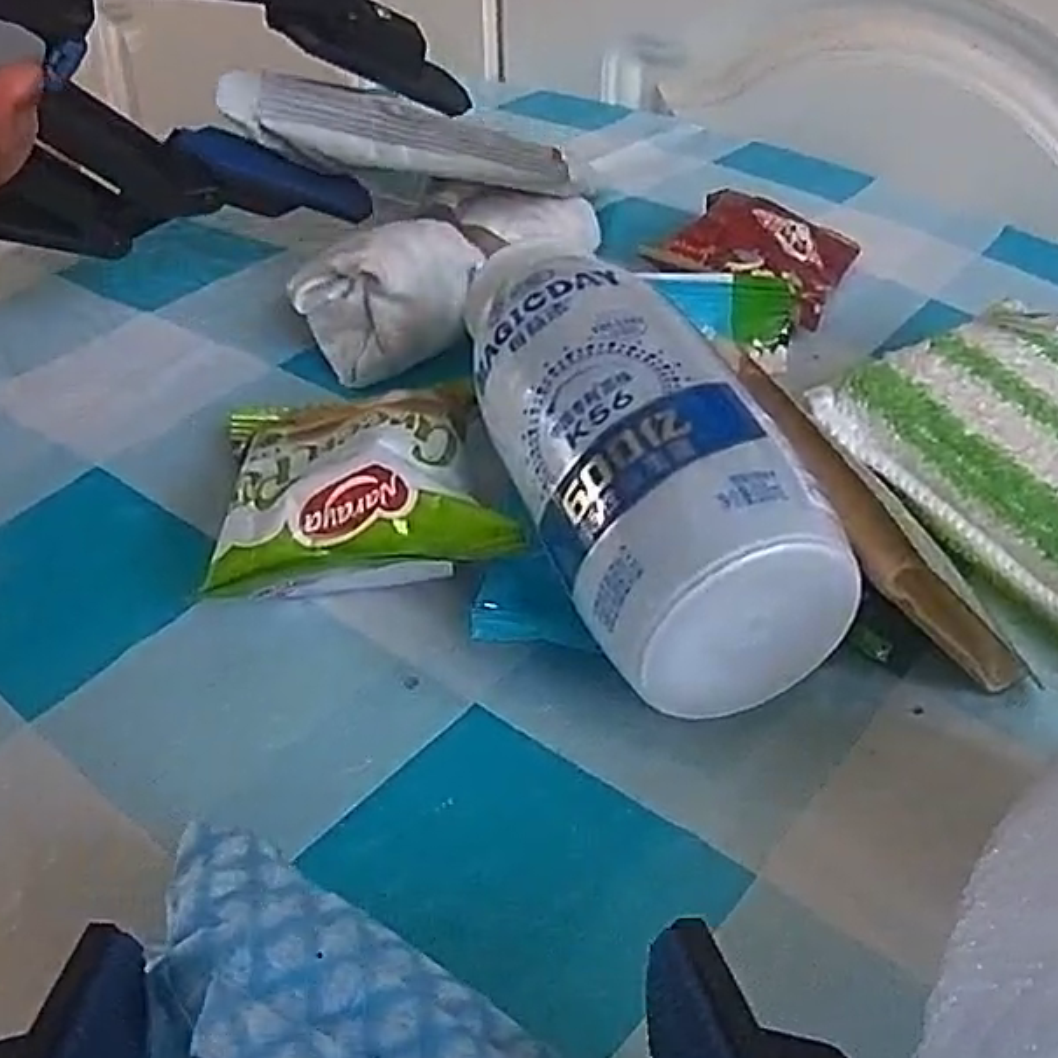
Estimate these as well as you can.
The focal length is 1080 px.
Question: If the photo were mistakenly rotated 180 degrees and then flipped left-to-right, which side of centre would the green striped cloth @ 1036,467 be on, right or left? Answer in JSON.
Answer: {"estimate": "right"}

Question: If you rotated this photo by 180 degrees, would the white bottle @ 677,516 be the lower of the two, compared with the red packet @ 745,231? Answer in JSON.
Answer: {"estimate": "no"}

Question: Does the white bottle @ 677,516 fail to be farther from the lens than the red packet @ 745,231? Answer in JSON.
Answer: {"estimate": "yes"}

Question: In a depth visualization where nearer surfaces are drawn brighter, which would appear brighter, the white bottle @ 677,516 or the red packet @ 745,231? Answer in JSON.
Answer: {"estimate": "the white bottle"}

